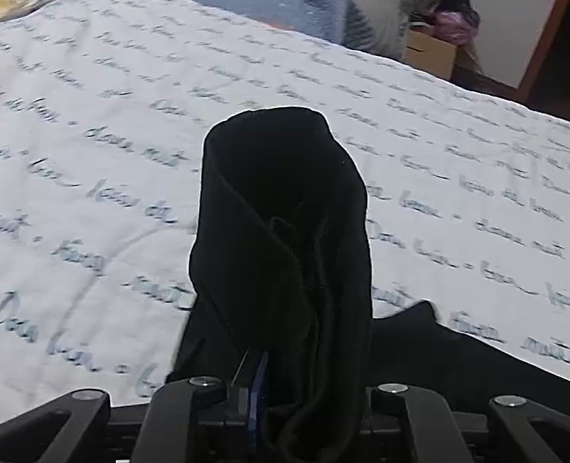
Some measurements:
Who's farther from the camera here, the point at (442,368) or the point at (494,433)? Answer in a sentence.
Answer: Ranking the point at (442,368) and the point at (494,433) by depth, the farther comes out as the point at (442,368).
Depth-wise, the point at (489,32) or the point at (56,27): which comes first? Answer in a sentence.
Answer: Of the point at (489,32) and the point at (56,27), the lower depth value goes to the point at (56,27).
So is the point at (397,6) further from the camera than 200 inches, would you say?
Answer: No
What's the extra depth of the point at (34,7) beyond the point at (68,124)? Answer in a sentence.
Answer: How much farther the point at (34,7) is than the point at (68,124) from the camera: 9.7 inches.
The point at (494,433) to the point at (489,32), how far? Answer in a sentence.
Answer: The estimated distance from the point at (489,32) to the point at (494,433) is 103.3 inches.
